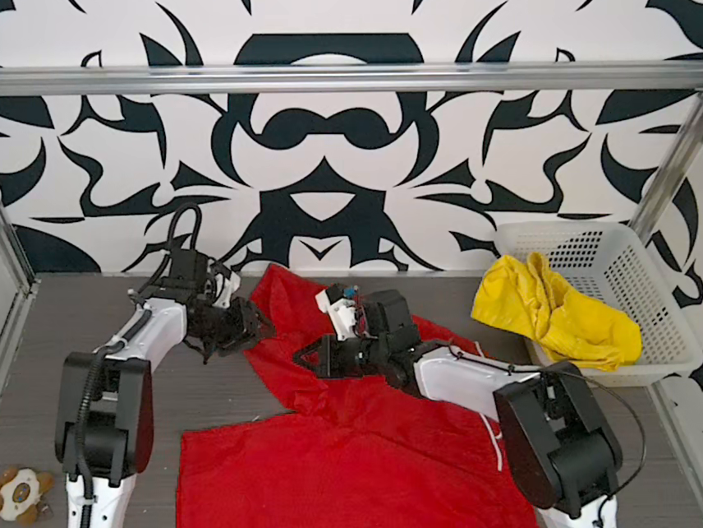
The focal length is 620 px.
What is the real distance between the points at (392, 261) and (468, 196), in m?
0.199
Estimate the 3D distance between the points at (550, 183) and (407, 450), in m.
0.573
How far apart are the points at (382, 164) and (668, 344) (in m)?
0.576
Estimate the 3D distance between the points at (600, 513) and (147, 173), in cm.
88.4
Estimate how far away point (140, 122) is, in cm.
103.1
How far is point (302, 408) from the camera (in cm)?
99.9
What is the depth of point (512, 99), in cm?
101.4
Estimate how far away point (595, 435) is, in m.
0.622
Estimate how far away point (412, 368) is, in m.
0.806
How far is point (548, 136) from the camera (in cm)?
106.1
